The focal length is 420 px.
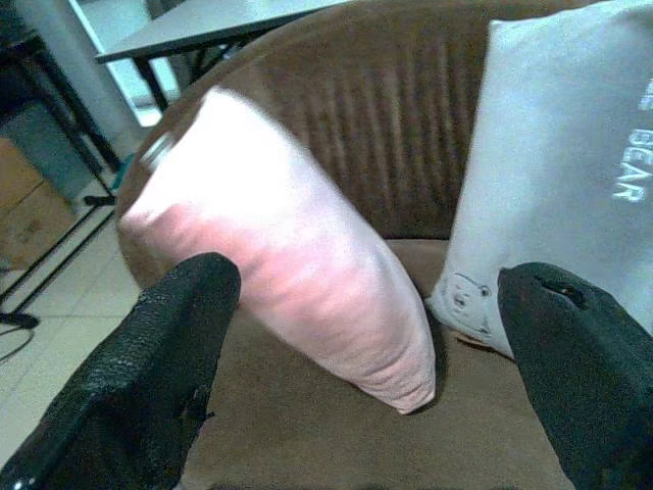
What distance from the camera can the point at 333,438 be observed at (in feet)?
1.649

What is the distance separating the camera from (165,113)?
2.272ft

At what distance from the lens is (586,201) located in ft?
1.319

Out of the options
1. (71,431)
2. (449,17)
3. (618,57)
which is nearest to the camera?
(71,431)

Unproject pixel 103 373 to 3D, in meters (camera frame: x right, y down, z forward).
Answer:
(-0.034, 0.019, 0.061)

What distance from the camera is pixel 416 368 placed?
18.98 inches

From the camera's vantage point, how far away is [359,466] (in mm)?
475

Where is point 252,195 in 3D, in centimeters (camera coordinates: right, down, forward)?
(-7.4, -4.6, 38.6)

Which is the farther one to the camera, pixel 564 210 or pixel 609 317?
pixel 564 210

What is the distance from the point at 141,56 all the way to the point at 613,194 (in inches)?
36.59

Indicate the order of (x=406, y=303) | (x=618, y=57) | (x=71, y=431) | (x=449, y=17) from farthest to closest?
(x=449, y=17) > (x=406, y=303) > (x=618, y=57) > (x=71, y=431)

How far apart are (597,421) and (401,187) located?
25.74 inches

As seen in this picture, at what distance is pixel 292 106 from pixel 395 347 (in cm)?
43.5

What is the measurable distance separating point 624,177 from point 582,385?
0.396 meters

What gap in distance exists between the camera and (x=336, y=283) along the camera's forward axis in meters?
0.428

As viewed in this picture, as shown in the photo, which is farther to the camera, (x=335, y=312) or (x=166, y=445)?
(x=335, y=312)

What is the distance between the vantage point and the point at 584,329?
0.235 feet

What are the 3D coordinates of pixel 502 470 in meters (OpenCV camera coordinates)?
(0.183, 0.243, 0.444)

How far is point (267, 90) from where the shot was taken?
0.690 metres

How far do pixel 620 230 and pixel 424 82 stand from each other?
1.208ft

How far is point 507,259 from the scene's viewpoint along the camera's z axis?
45.6cm

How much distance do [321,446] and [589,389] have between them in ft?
1.593
